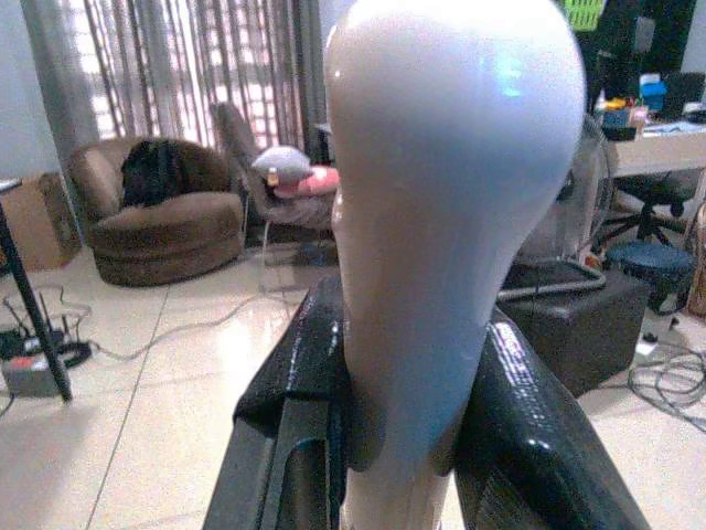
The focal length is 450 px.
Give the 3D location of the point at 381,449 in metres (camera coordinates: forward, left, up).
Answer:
(0.069, -0.004, -0.028)

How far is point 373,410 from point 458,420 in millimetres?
17

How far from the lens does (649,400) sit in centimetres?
122.3

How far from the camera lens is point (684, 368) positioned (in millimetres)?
1339

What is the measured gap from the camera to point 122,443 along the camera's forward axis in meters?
1.144

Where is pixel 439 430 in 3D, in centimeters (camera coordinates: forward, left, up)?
(7.0, -1.3, -2.5)

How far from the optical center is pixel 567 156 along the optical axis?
0.072 meters

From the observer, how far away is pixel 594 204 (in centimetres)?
118.9

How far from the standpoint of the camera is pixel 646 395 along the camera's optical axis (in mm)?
1237

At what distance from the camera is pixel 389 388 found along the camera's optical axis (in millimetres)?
62

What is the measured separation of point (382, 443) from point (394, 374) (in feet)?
0.048

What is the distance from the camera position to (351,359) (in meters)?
0.063

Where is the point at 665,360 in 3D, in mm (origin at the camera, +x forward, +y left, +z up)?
(1374, -947, -288)

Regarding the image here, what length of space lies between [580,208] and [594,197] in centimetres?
4.9

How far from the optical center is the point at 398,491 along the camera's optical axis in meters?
0.077
